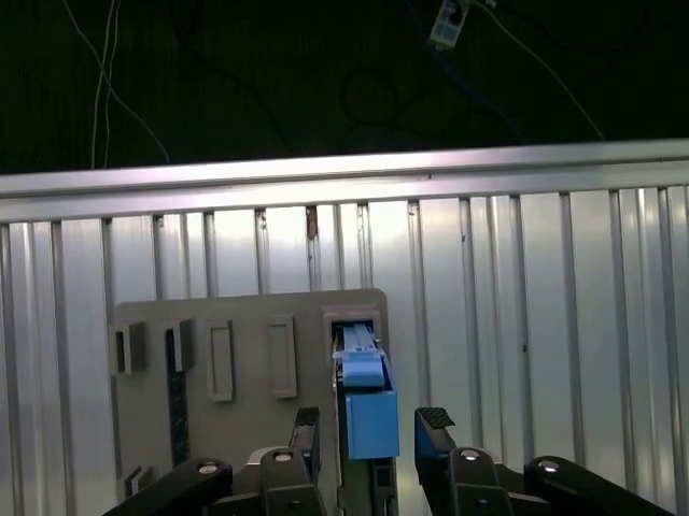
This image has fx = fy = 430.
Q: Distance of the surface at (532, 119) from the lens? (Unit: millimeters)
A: roughly 1137 millimeters
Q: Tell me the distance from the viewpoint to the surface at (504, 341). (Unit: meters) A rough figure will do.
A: roughly 0.33 meters
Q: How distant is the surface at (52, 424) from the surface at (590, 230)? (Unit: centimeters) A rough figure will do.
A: roughly 45 centimeters
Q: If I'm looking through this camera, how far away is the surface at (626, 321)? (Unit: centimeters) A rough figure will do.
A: roughly 33 centimeters
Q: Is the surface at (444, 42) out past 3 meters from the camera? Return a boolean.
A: false
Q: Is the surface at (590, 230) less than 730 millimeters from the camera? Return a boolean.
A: true
